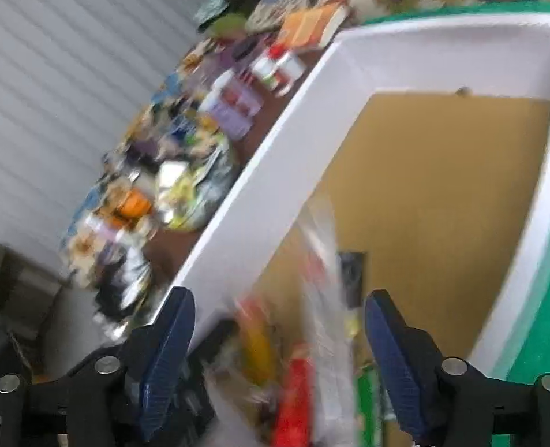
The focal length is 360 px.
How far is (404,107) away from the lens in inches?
16.32

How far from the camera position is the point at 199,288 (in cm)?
39.7

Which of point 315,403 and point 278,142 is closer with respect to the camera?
point 315,403

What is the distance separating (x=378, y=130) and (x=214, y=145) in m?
0.411

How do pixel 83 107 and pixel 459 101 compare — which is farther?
pixel 83 107

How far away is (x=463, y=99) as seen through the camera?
354 millimetres

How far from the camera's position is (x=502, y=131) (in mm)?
304

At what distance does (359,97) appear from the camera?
18.03 inches

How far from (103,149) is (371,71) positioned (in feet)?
9.136

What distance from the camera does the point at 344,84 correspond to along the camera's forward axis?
43.8cm

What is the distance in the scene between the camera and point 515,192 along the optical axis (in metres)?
0.271

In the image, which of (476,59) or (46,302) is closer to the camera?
(476,59)

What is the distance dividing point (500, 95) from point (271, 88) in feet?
1.974

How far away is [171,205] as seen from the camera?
780 millimetres

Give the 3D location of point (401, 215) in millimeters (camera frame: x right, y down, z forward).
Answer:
(129, -7, 347)

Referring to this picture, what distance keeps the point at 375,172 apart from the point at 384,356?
328 mm

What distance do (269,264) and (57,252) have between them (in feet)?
9.780

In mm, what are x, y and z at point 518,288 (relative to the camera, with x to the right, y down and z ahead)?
(128, 36, 155)

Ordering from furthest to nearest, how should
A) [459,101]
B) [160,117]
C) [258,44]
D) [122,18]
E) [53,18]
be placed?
1. [122,18]
2. [53,18]
3. [160,117]
4. [258,44]
5. [459,101]

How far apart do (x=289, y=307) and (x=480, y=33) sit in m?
0.350

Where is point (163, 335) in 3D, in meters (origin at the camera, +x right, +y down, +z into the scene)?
(-0.030, 0.031, 0.092)

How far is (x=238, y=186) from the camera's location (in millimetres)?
398

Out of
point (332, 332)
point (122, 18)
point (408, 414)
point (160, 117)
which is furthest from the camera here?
point (122, 18)
